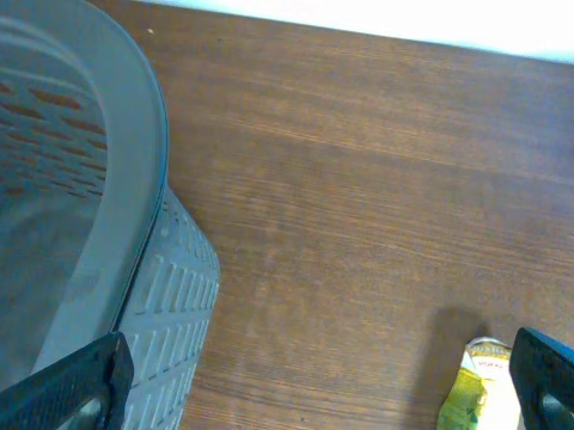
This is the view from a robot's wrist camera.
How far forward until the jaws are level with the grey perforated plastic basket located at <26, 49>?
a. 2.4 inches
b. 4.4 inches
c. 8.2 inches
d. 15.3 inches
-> b. 4.4 inches
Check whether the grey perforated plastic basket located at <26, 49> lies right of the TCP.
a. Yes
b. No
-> b. No
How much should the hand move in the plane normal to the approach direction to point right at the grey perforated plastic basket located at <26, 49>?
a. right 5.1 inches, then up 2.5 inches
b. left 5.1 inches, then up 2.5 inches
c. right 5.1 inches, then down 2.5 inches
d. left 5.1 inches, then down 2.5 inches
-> b. left 5.1 inches, then up 2.5 inches
